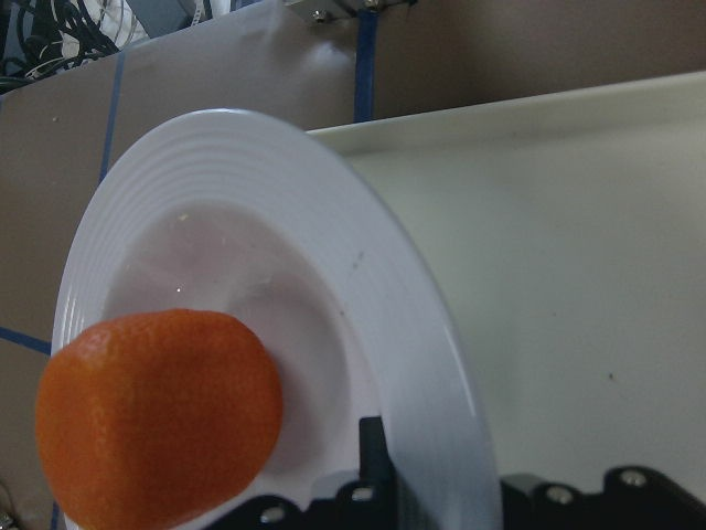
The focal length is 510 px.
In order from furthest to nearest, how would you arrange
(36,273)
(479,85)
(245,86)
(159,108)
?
(36,273) > (159,108) > (245,86) > (479,85)

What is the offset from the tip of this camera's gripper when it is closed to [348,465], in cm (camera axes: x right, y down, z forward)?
(-1.4, 0.6, 0.3)

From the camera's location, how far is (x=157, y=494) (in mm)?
139

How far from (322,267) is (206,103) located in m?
0.244

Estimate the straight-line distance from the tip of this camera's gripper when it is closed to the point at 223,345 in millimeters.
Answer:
64

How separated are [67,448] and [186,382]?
0.037m

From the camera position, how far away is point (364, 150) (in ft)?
0.805

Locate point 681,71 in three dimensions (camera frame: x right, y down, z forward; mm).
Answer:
(111, -66, 174)

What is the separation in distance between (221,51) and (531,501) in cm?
31.4

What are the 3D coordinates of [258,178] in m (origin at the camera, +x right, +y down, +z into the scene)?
(-0.026, -0.024, 0.140)

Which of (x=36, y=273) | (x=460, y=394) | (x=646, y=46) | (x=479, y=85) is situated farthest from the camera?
(x=36, y=273)

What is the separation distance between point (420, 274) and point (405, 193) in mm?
122

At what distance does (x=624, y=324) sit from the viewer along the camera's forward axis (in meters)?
0.174

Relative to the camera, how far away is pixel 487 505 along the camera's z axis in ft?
0.343

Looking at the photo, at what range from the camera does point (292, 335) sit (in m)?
0.175

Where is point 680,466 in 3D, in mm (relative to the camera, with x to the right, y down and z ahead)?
(102, 63, 160)

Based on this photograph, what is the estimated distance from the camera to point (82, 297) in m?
0.206

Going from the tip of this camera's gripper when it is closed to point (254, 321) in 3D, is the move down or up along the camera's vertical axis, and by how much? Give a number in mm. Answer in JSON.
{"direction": "up", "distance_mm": 37}

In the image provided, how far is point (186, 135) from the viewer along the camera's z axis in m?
0.157

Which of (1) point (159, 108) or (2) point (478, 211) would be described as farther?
(1) point (159, 108)

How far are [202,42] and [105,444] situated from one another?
0.285 meters

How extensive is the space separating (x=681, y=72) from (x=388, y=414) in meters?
0.154

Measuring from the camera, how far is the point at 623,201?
179mm

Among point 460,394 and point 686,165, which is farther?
point 686,165

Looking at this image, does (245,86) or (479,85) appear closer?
(479,85)

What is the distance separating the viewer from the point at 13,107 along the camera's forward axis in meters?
0.524

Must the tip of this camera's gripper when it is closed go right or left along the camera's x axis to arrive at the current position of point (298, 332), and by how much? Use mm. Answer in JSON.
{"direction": "left", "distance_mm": 31}
